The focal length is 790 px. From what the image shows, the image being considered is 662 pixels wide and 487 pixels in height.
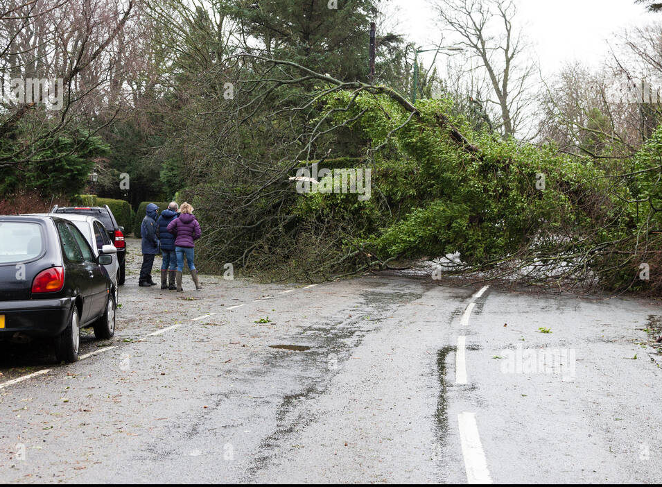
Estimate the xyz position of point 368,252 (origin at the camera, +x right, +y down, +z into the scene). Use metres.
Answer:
(1.06, 0.26, 22.38)

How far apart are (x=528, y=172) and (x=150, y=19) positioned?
20.3 meters

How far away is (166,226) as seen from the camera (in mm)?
18729

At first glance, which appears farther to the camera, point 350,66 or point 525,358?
point 350,66

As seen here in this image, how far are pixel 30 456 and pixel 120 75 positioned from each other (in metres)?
18.3

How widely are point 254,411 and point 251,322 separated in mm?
5991

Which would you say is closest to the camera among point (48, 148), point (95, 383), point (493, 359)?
point (95, 383)

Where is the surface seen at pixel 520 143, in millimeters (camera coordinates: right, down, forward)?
(4974, -2615, 20605)

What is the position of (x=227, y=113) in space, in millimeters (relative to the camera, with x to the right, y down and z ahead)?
(-2874, -3594, 21672)

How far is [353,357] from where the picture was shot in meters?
9.55

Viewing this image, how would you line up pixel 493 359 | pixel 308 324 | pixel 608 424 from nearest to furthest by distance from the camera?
1. pixel 608 424
2. pixel 493 359
3. pixel 308 324

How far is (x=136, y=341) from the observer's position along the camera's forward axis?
1058 cm

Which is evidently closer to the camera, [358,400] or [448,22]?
[358,400]

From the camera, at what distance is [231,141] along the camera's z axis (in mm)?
22074

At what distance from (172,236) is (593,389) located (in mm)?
12100

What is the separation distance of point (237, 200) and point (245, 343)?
40.2 feet

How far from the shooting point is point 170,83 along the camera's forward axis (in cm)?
3587

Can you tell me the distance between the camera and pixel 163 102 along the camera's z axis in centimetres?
3795

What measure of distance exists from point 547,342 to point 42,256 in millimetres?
6840

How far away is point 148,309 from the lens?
14.5 m

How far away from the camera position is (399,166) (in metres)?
22.1

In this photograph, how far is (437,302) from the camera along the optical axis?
16237mm

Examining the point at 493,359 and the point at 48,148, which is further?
the point at 48,148
